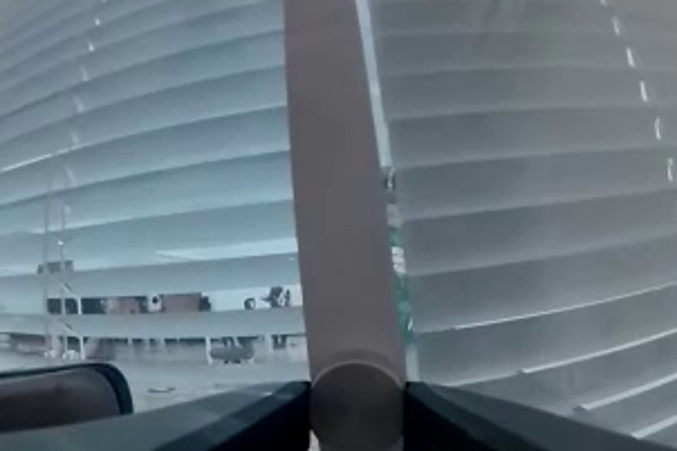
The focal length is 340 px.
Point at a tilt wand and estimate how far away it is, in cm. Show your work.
Pixel: (326, 97)
Endpoints: (297, 233), (387, 224)
Apparent span = √((387 - 297)² + (233 - 224)²) = 90 px
Physical span ≈ 2.9 cm
Depth = focal length · physical span / apparent span = 340 · 2.9 / 90 = 11.0 cm
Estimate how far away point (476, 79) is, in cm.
16.1
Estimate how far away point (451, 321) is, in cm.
14.2
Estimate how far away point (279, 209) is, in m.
0.161
